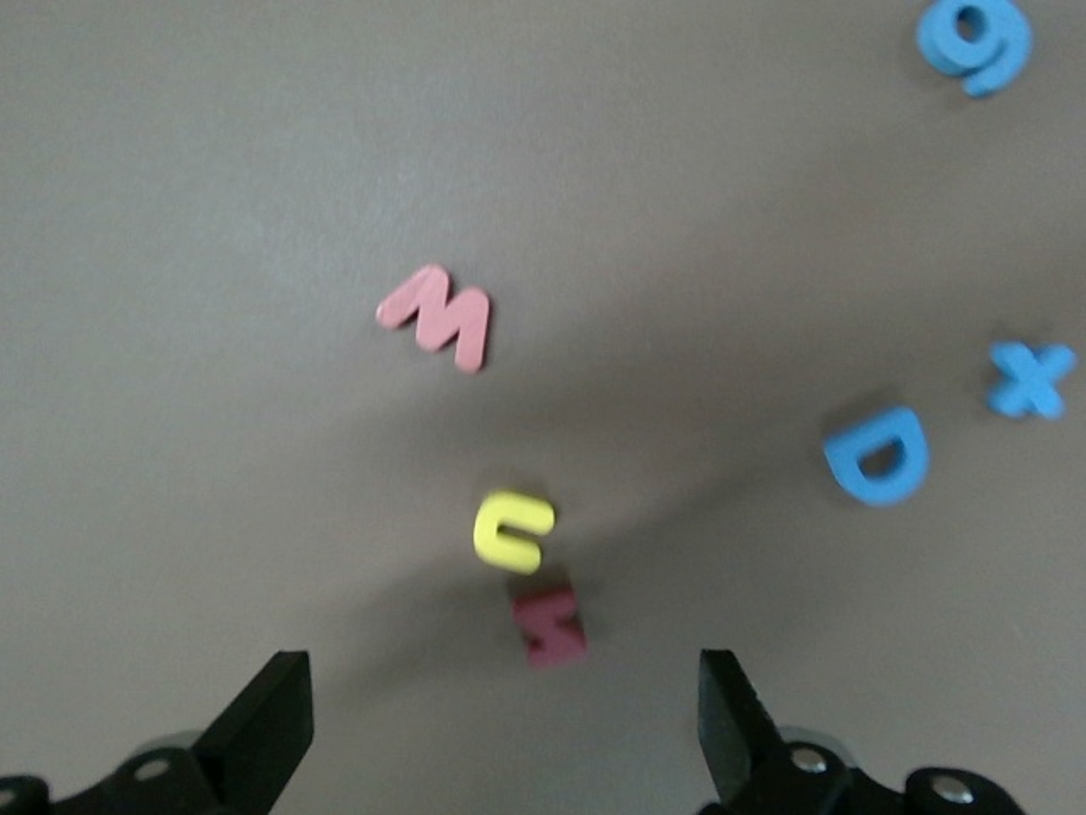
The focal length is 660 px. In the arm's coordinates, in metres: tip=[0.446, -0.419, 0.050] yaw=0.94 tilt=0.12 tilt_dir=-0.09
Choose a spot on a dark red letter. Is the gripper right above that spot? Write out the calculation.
Dark red letter: at (548, 622)
Where the gripper would land: (506, 565)
Error right in the image ≈ 0.014 m
Error up in the image ≈ -0.019 m
Image right, in the arm's axes = (cos(yaw), sin(yaw)) = (cos(0.94), sin(0.94)) = (0.590, 0.808)
Image up, in the arm's axes = (-sin(yaw), cos(yaw)) = (-0.808, 0.590)
Move = error right * image right + error up * image up = 0.014 * (0.590, 0.808) + (-0.019) * (-0.808, 0.590) = (0.024, 0.000) m
Goal = tip + move = (0.446, -0.419) + (0.024, 0.000) = (0.470, -0.419) m
Distance to move = sqrt(0.024^2 + 0.000^2) = 0.024 m
Lined up (within 0.02 m)? 0.024 >= 0.02, so no
